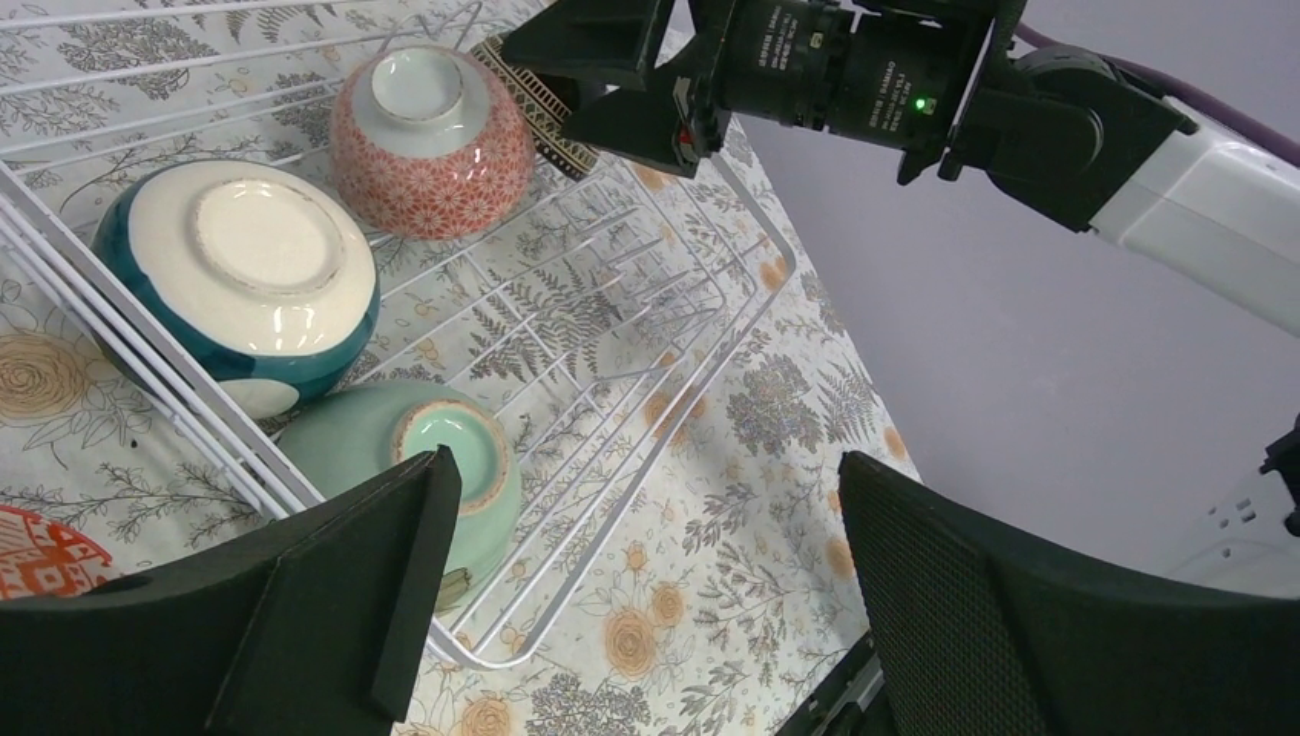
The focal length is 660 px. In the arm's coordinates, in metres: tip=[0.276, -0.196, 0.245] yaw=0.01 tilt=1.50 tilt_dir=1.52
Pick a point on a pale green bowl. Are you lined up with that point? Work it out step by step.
Pale green bowl: at (385, 420)
Where the gripper would land if lowered straight down: (314, 638)
Error right in the image ≈ -0.016 m (as if seen from straight overhead; perspective puts the point's pixel right of the landing spot)
Error up in the image ≈ 0.072 m
Image right, in the arm's axes = (cos(yaw), sin(yaw)) = (cos(0.01), sin(0.01)) = (1.000, 0.010)
Image up, in the arm's axes = (-sin(yaw), cos(yaw)) = (-0.010, 1.000)
Move = error right × image right + error up × image up = -0.016 × (1.000, 0.010) + 0.072 × (-0.010, 1.000) = (-0.017, 0.072) m
Goal = tip + move = (0.276, -0.196) + (-0.017, 0.072) = (0.259, -0.124) m
Length of the move = √((-0.017)² + 0.072²) = 0.074 m
Lined up (within 0.02 m)? 0.074 ≥ 0.02, so no
